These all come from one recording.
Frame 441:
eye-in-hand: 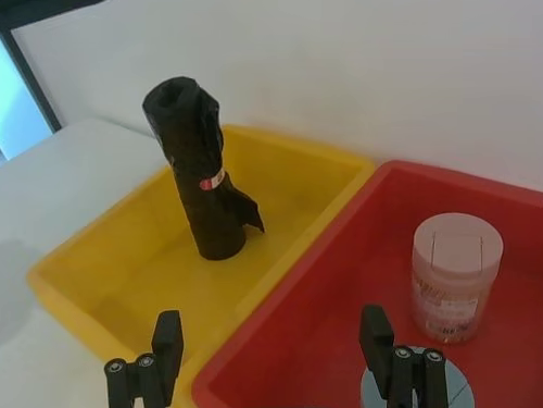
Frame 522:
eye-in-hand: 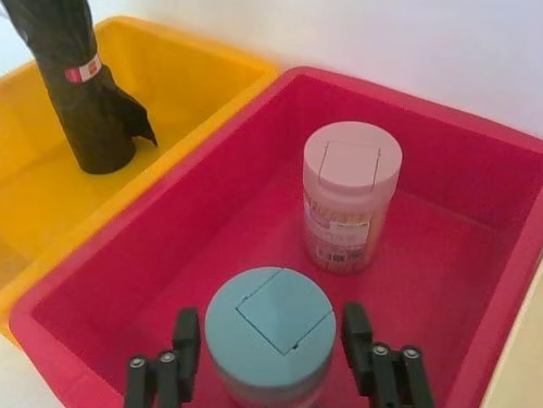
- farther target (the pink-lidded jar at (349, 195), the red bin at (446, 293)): The red bin.
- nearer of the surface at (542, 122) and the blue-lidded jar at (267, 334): The blue-lidded jar at (267, 334).
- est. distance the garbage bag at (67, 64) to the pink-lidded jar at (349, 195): 19.2 cm.
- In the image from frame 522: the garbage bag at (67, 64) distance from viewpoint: 26.4 cm.
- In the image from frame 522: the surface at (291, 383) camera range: 14.0 cm.
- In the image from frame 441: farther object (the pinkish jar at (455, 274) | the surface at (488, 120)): The surface at (488, 120).
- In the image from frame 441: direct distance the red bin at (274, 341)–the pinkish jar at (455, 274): 11.5 cm.
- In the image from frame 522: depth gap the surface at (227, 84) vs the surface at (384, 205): 10.7 cm.
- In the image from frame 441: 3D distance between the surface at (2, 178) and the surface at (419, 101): 55.3 cm.
